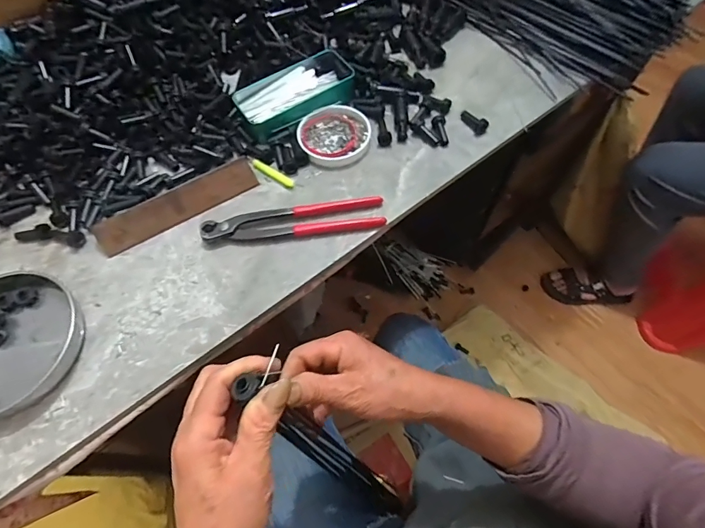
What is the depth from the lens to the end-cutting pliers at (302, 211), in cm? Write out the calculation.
Opposite edges: (200, 233), (383, 198)
Actual size parallel to the image plane ≈ 20.4 cm
Size in pixels = √((383 - 200)² + (233 - 198)²) = 186 px
Focal length ≈ 400 px
Distance from the camera = focal length × actual size / size in pixels = 400 × 20.4 / 186 = 43.9 cm
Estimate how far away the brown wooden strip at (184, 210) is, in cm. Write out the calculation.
Opposite edges: (97, 243), (253, 170)
Actual size parallel to the image plane ≈ 19.4 cm
Size in pixels = √((253 - 97)² + (243 - 170)²) = 172 px
Distance from the camera = focal length × actual size / size in pixels = 400 × 19.4 / 172 = 45.1 cm
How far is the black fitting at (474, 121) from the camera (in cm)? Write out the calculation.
Opposite edges: (460, 114), (488, 126)
Actual size parallel to the image plane ≈ 3.9 cm
Size in pixels = √((488 - 460)² + (126 - 114)²) = 30 px
Distance from the camera = focal length × actual size / size in pixels = 400 × 3.9 / 30 = 52.0 cm
